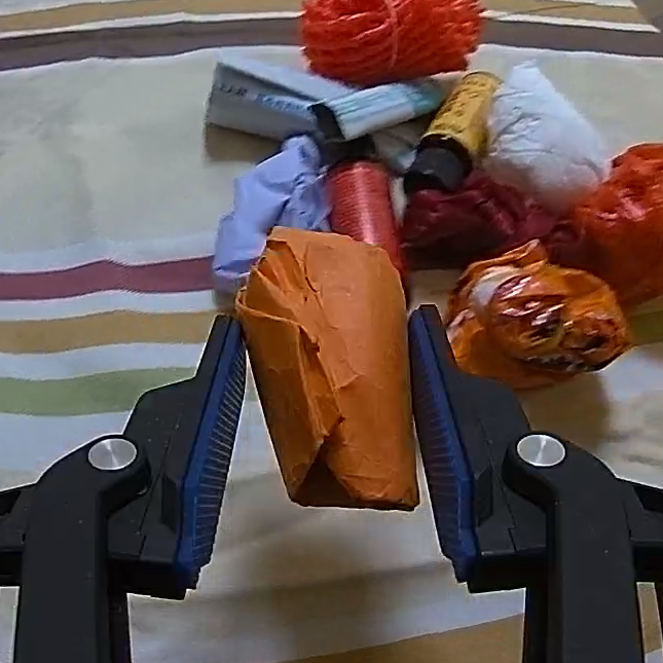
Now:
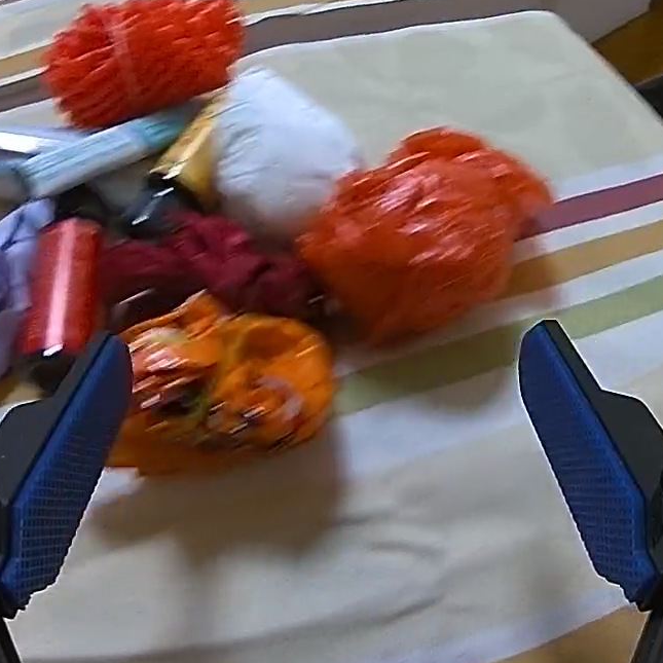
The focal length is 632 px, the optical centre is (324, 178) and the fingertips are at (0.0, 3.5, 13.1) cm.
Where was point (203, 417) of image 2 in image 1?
[563, 338]
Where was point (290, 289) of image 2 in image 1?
[573, 248]
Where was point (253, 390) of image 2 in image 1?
[593, 321]
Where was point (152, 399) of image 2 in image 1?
[538, 319]
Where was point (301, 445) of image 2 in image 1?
[592, 372]
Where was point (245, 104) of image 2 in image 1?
[528, 92]
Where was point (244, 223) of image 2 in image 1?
[520, 191]
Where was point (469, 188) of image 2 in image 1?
out of view
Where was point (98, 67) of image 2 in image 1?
[370, 29]
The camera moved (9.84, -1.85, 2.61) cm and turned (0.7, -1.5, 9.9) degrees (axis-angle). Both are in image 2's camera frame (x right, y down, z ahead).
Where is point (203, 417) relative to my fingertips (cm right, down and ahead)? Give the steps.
Same point in image 1: (563, 338)
Lens distortion: too large to triangulate
Depth by eye ≈ 12.5 cm
Right of the camera ≈ -2.5 cm
Down from the camera ≈ 5.0 cm
Offset = (right, down, depth) - fingertips = (-2.5, 5.0, 12.5) - (0.0, 3.5, 13.1) = (-2.5, 1.5, -0.6) cm
Would the fingertips close on that exact spot? maybe
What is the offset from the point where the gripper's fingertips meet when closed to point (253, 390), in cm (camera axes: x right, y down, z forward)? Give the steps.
Same point in image 1: (593, 321)
Lens distortion: too large to triangulate
Depth by eye ≈ 13.1 cm
Right of the camera ≈ -1.5 cm
Down from the camera ≈ 4.6 cm
Offset = (right, down, depth) - fingertips = (-1.5, 4.6, 13.1) - (0.0, 3.5, 13.1) = (-1.5, 1.1, 0.0) cm
Would the fingertips close on that exact spot? maybe
